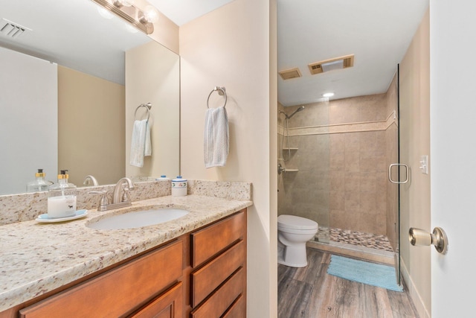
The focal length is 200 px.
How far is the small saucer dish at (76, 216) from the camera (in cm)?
84.4
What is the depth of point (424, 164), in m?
1.422
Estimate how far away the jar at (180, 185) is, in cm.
147.6
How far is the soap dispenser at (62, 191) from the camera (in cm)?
89.4
